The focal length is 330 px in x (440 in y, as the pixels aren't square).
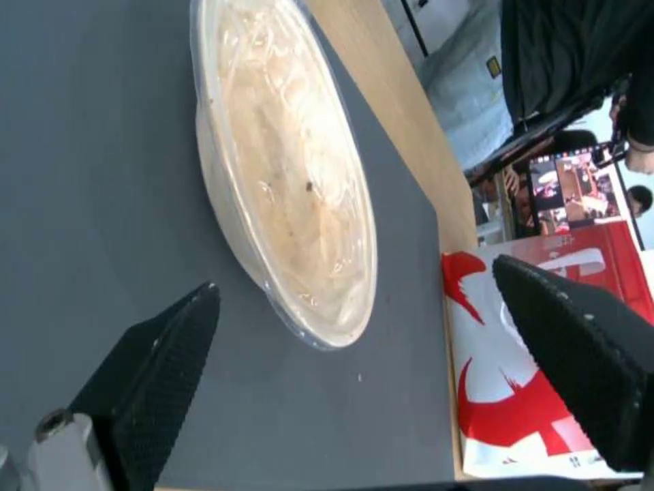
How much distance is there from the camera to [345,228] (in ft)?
0.881

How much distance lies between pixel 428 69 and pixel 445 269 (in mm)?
824

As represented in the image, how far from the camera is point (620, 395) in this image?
0.074 metres

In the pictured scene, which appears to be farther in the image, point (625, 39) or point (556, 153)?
point (556, 153)

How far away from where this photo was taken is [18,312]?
5.66 inches

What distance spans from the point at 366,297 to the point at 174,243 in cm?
14.0

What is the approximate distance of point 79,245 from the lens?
0.166 metres

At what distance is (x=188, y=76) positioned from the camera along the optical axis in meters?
0.237

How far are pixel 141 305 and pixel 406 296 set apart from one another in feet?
1.099

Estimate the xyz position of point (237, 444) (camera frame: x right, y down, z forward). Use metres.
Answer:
(-0.058, 0.091, 0.212)

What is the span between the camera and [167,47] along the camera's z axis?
0.746 feet

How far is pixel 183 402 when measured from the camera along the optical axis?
91 millimetres

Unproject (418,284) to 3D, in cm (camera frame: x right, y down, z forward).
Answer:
(13.0, 3.4, 48.9)

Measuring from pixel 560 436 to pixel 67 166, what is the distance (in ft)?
1.759

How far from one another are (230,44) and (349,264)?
14.1 centimetres

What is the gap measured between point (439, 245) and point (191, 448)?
517 millimetres

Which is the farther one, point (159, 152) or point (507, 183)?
point (507, 183)

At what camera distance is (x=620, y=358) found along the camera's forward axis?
7.4 centimetres

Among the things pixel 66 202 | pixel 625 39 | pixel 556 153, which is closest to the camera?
pixel 66 202

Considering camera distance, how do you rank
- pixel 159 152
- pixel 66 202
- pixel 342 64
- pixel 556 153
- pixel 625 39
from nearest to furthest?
pixel 66 202 → pixel 159 152 → pixel 342 64 → pixel 625 39 → pixel 556 153

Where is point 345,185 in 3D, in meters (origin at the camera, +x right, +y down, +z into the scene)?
(0.013, -0.040, 0.268)

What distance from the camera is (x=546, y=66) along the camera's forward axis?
3.296 feet
